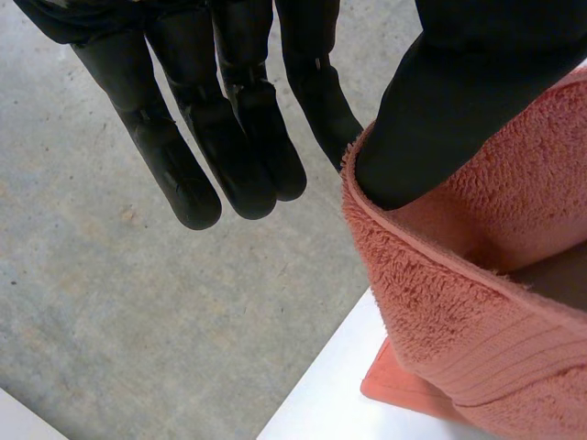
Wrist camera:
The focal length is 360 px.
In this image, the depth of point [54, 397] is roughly 0.565 m.
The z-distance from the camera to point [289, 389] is 0.625 m.
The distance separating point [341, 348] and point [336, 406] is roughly 0.121 m.
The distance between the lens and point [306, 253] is 0.657 m.
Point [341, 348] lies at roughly 0.570 m from the camera.
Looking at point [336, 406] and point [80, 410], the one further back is point [80, 410].
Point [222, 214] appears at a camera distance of 0.638 m.
